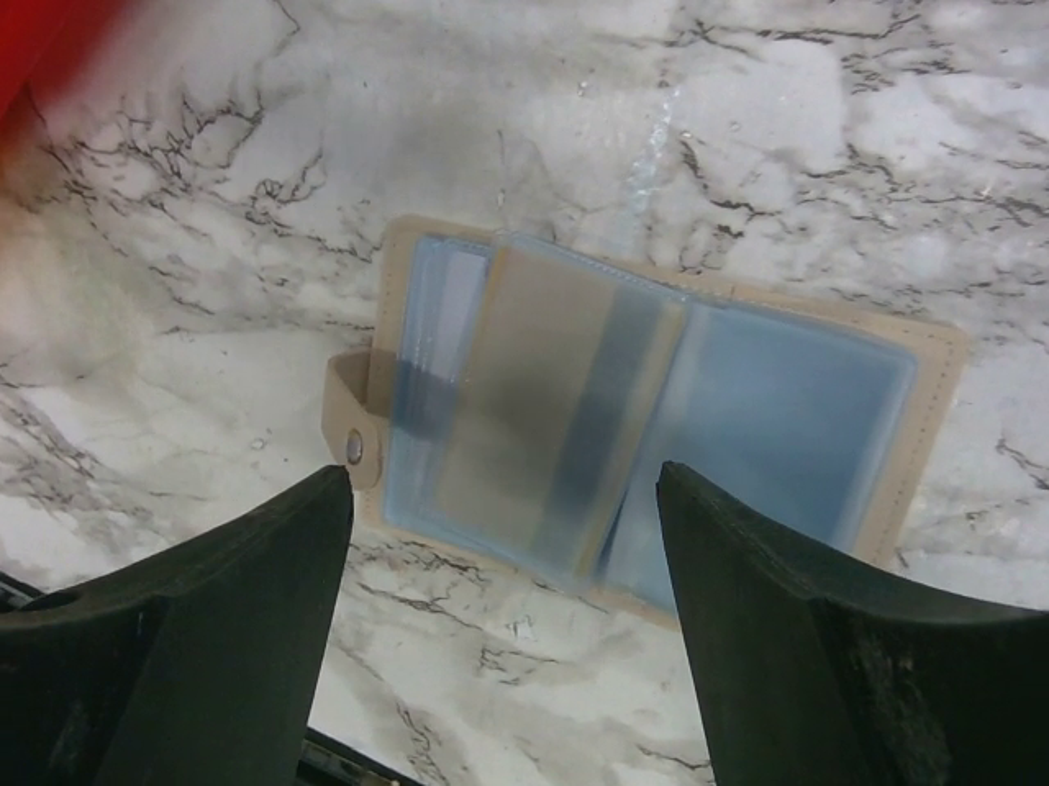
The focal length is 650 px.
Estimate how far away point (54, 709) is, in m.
0.06
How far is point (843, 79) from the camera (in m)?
0.15
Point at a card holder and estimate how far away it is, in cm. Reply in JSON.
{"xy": [530, 383], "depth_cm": 18.4}
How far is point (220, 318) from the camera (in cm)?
22.1
